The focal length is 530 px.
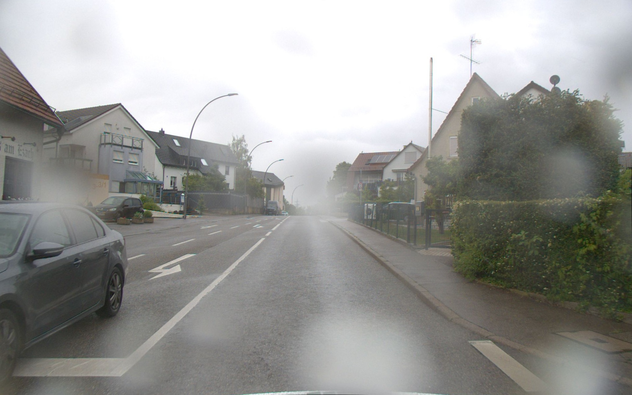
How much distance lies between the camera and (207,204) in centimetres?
6348

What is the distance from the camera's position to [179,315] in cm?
693

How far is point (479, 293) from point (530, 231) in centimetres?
116

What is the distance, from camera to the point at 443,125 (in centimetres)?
3689

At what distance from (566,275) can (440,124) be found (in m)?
31.0

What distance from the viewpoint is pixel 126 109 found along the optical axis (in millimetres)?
55689

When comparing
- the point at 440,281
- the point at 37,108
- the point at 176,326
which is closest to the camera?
the point at 176,326

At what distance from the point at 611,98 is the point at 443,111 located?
25.5 meters

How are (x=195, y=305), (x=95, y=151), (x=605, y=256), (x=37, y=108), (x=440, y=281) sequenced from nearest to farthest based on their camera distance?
(x=605, y=256) < (x=195, y=305) < (x=440, y=281) < (x=37, y=108) < (x=95, y=151)

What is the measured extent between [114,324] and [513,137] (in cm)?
893

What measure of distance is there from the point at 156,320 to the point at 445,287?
14.6 feet

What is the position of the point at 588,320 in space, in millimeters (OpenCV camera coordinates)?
(3280, 1477, 6524)

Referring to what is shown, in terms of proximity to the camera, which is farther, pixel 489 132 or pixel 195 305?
pixel 489 132

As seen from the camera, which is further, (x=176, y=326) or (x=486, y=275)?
(x=486, y=275)

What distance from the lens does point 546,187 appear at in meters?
11.4

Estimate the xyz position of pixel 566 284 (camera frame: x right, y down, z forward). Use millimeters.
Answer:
(3203, 1126, 6935)

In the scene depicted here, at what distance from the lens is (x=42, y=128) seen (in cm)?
2195

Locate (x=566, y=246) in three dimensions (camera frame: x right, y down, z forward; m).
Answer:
(3.18, 0.64, 6.87)

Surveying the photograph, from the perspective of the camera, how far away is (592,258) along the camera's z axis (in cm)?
688

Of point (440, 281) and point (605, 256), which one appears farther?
point (440, 281)

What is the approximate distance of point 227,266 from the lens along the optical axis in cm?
1204

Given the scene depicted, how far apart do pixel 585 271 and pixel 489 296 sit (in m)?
1.34

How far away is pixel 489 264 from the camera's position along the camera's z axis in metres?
9.00
